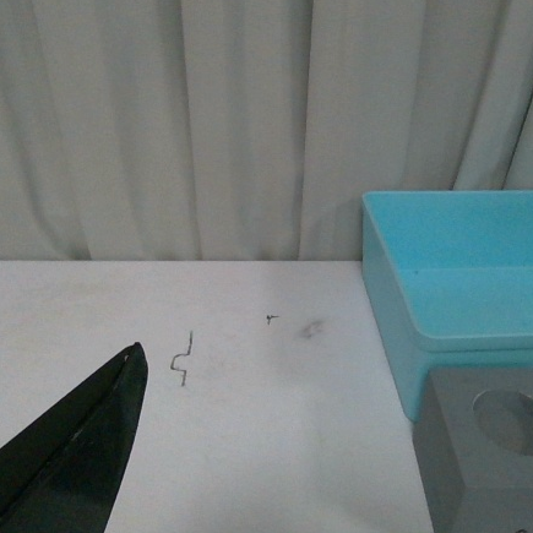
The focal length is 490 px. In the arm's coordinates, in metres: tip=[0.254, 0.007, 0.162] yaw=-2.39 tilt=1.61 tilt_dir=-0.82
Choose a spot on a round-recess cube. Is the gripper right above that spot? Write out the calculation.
Round-recess cube: pixel (501, 460)
Spot straight below the gripper: below the image
Error right in the image ~ 0.120 m
Error up in the image ~ 0.111 m
Image right, in the arm's axes = (cos(yaw), sin(yaw)) = (cos(-2.39), sin(-2.39)) = (-0.731, -0.683)
Image up, in the arm's axes = (-sin(yaw), cos(yaw)) = (0.683, -0.731)
Move = error right * image right + error up * image up = 0.120 * (-0.731, -0.683) + 0.111 * (0.683, -0.731) = (-0.012, -0.163) m
New position = tip + move = (0.254, 0.007) + (-0.012, -0.163) = (0.242, -0.156) m
Length of the move = sqrt((-0.012)**2 + (-0.163)**2) = 0.163 m
Lined up (within 0.02 m)? 0.163 >= 0.02, so no
